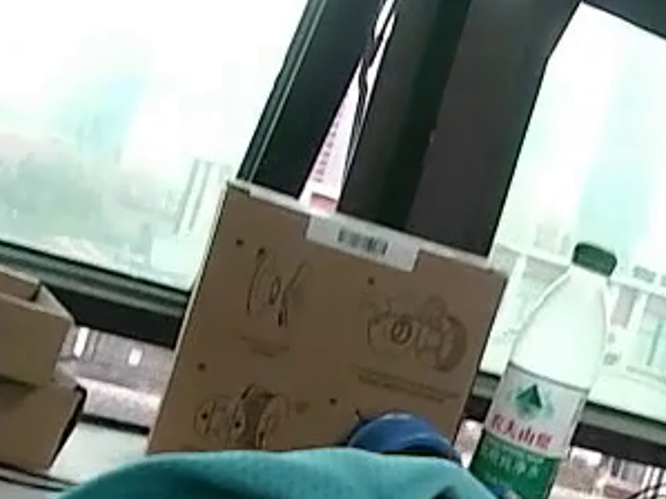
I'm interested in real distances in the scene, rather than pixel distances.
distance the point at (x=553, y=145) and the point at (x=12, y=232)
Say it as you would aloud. Forty-four centimetres
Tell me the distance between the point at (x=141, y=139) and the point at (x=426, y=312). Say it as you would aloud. Thirty-six centimetres
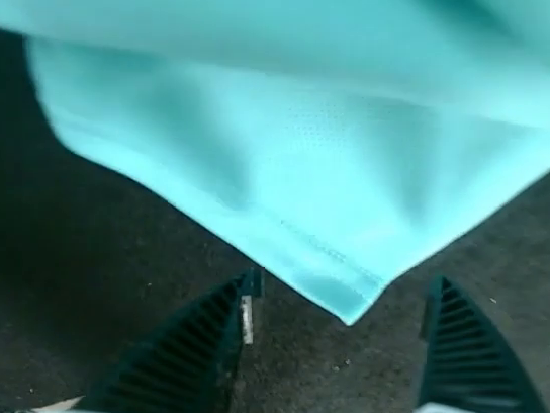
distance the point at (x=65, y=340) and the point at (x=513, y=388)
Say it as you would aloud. Seventeen centimetres
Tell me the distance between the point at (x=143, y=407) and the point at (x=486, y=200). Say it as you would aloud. Ten centimetres
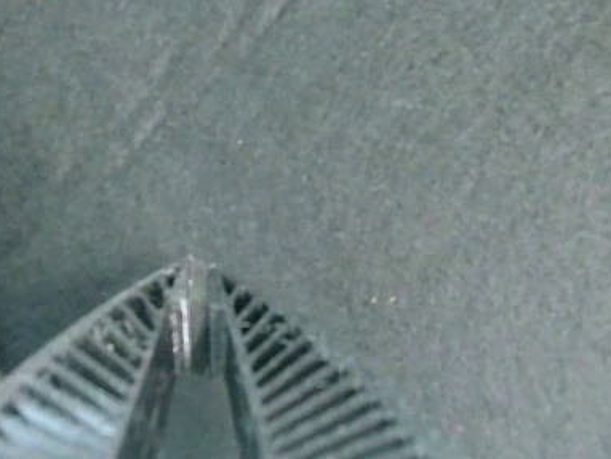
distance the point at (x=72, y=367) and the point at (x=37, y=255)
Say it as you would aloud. Seven centimetres
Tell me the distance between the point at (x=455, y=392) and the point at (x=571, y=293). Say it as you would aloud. Three centimetres
